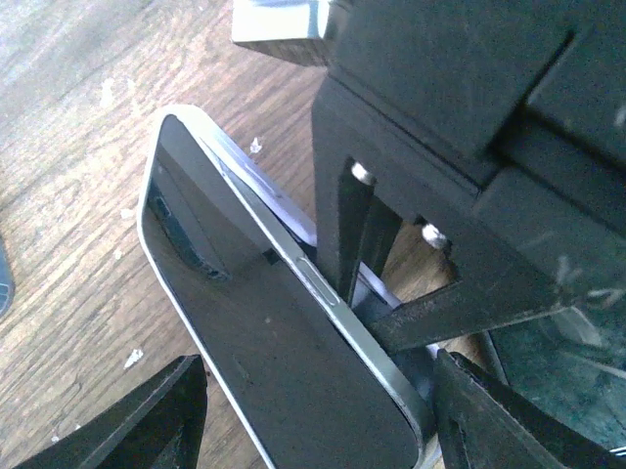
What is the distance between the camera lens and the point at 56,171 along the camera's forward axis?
0.223 meters

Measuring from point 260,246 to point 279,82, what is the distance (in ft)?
0.425

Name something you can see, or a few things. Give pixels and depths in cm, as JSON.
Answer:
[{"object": "phone", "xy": [245, 322], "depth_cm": 13.0}]

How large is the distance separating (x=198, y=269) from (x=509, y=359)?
11.8 cm

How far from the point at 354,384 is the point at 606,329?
95 mm

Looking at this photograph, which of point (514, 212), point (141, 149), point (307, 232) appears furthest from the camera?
point (141, 149)

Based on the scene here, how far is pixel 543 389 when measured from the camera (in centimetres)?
12.9

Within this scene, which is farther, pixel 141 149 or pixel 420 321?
pixel 141 149

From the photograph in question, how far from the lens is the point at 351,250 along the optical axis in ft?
0.340

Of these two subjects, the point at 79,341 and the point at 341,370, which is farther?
the point at 79,341

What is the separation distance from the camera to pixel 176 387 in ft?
0.252

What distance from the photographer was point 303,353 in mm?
111

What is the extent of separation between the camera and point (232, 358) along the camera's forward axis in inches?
5.54

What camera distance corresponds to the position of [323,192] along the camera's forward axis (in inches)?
3.75

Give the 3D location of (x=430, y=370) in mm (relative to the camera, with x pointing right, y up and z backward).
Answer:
(30, -35, -99)

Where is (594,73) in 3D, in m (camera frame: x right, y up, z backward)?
(0.025, 0.015, -0.035)

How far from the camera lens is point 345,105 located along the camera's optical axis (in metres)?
0.078

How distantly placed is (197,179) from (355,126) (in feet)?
0.251
